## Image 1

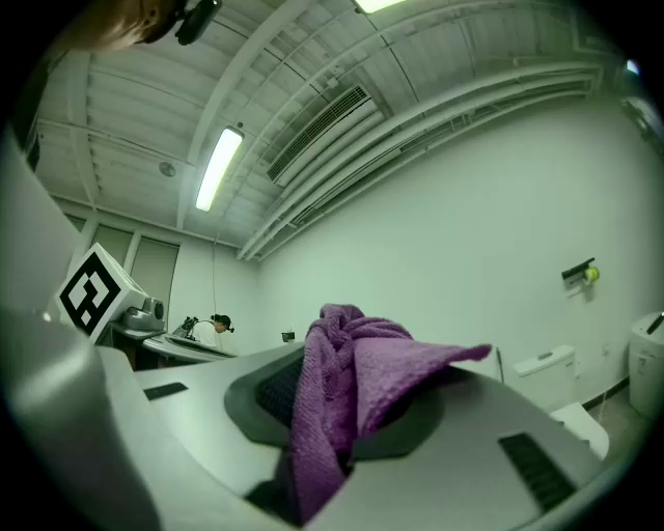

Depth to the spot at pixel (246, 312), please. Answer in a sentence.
The spot at pixel (246, 312) lies at roughly 268 centimeters from the camera.
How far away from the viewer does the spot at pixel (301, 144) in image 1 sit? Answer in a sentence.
Relative to the camera, the spot at pixel (301, 144) in image 1 sits at a depth of 126 centimeters.
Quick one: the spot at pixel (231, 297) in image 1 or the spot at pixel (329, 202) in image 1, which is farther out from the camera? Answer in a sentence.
Of the spot at pixel (329, 202) in image 1 and the spot at pixel (231, 297) in image 1, the more distant from the viewpoint is the spot at pixel (231, 297) in image 1.
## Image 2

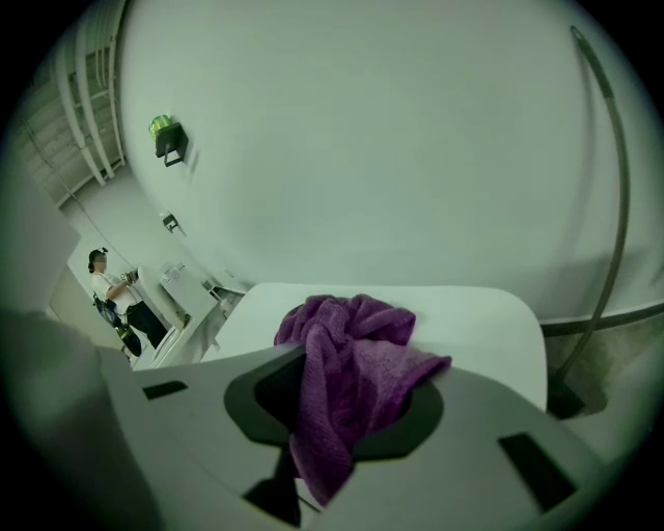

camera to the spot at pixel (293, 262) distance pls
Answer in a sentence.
The distance from the camera to the spot at pixel (293, 262) is 62 centimeters.
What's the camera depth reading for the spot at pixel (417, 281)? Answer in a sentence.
The z-distance from the camera to the spot at pixel (417, 281) is 41 centimeters.
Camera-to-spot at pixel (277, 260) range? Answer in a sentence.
The depth of the spot at pixel (277, 260) is 67 centimeters.
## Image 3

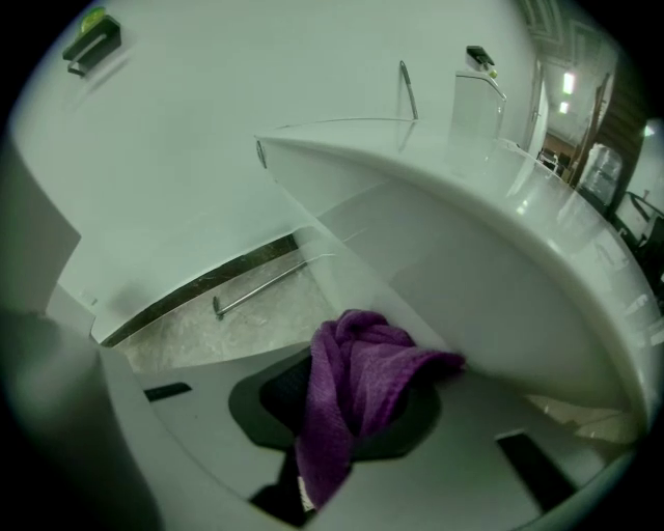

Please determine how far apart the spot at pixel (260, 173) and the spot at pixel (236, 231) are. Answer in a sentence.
Measured in 3D, the distance from the spot at pixel (260, 173) to the spot at pixel (236, 231) is 25 centimeters.
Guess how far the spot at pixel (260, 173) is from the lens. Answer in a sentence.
From the viewpoint of this photo, the spot at pixel (260, 173) is 49 centimeters away.
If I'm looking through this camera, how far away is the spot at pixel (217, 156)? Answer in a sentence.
The distance from the camera to the spot at pixel (217, 156) is 37 centimeters.
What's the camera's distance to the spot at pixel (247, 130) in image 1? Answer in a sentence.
The estimated depth of the spot at pixel (247, 130) in image 1 from the camera is 112 centimeters.
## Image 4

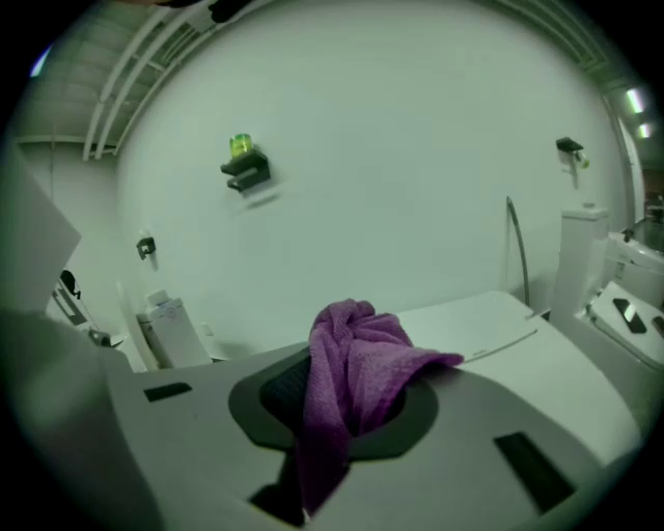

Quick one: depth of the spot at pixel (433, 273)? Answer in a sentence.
The depth at the spot at pixel (433, 273) is 57 centimeters.
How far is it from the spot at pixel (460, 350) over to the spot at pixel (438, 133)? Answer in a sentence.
As the crow flies, the spot at pixel (460, 350) to the spot at pixel (438, 133) is 71 centimeters.
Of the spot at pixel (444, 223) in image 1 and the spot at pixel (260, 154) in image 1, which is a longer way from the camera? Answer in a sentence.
Of the spot at pixel (444, 223) in image 1 and the spot at pixel (260, 154) in image 1, the one with the larger depth is the spot at pixel (260, 154) in image 1.
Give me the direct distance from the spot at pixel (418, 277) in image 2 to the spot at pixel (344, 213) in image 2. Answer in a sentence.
The vector from the spot at pixel (418, 277) in image 2 to the spot at pixel (344, 213) in image 2 has a length of 26 centimeters.
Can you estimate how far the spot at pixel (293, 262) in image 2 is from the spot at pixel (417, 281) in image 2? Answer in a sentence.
The Euclidean distance from the spot at pixel (417, 281) in image 2 to the spot at pixel (293, 262) in image 2 measures 46 centimeters.
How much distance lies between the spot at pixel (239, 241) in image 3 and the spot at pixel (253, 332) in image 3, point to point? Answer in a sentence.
The segment joining the spot at pixel (239, 241) in image 3 and the spot at pixel (253, 332) in image 3 has a length of 38 centimeters.
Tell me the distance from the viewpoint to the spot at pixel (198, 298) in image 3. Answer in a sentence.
Looking through the camera, the spot at pixel (198, 298) in image 3 is about 63 centimeters away.
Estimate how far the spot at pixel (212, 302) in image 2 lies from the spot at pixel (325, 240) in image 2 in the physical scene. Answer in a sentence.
Measured in 3D, the distance from the spot at pixel (325, 240) in image 2 to the spot at pixel (212, 302) in image 2 is 85 centimeters.
